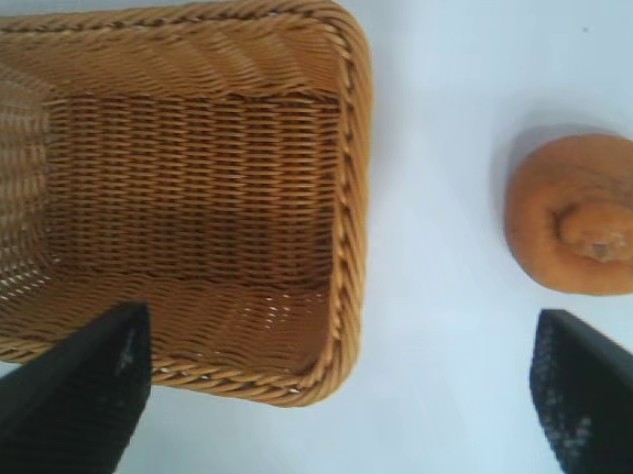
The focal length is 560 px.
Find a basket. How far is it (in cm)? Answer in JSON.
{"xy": [178, 149], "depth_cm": 35.3}
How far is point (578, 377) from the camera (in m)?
0.10
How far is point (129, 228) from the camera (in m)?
0.37
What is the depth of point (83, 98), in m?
0.37
